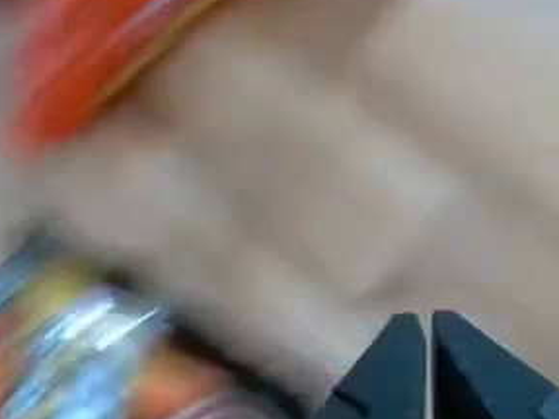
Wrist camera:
Operator: Find the distance between the surface at column 517, row 16 and the surface at column 392, row 12. Report lengths in millimeters. Roughly is fine. Reply in plain English.
Robot: 36 mm or so.
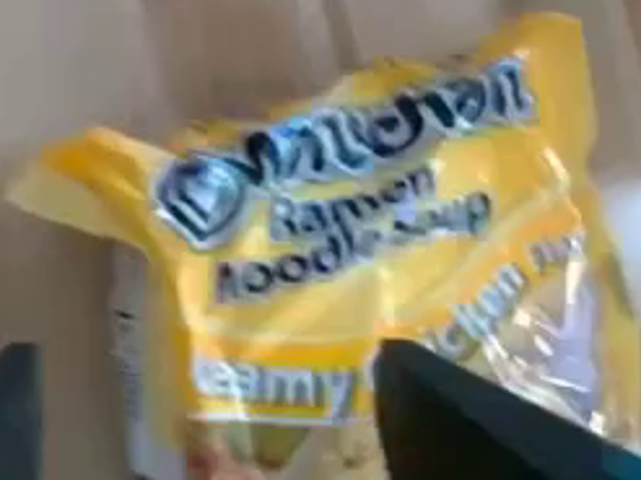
Operator: Find the distance between the surface at column 481, row 444 and the surface at column 372, row 24. Report lengths in millimeters. Roughly is fine. Reply in plain English.
Robot: 148 mm or so.
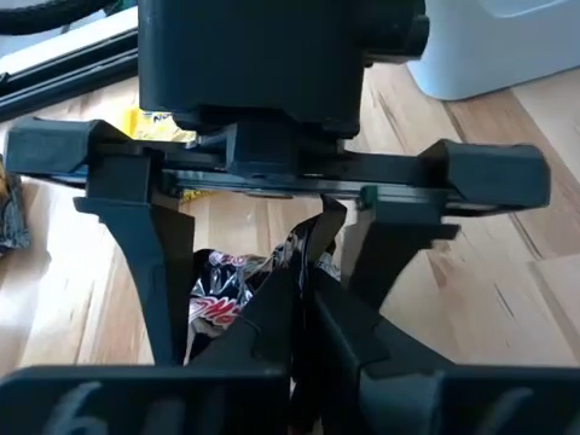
Operator: Find the distance between the surface at column 557, row 185 and the surface at column 550, row 351. Report lengths in millimeters. Roughly is fine. Reply in plain English.
Robot: 96 mm or so.
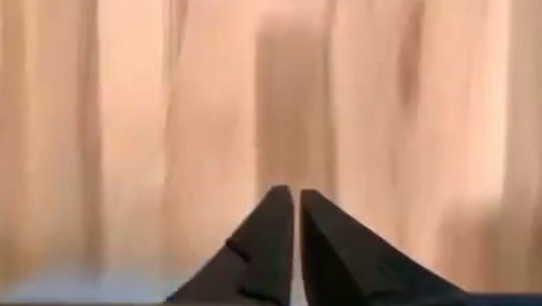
Operator: Find the distance between the surface at column 11, row 47 and the surface at column 414, row 275. Report lengths in millimeters. Roughly is fine. Reply in plain English.
Robot: 260 mm or so.
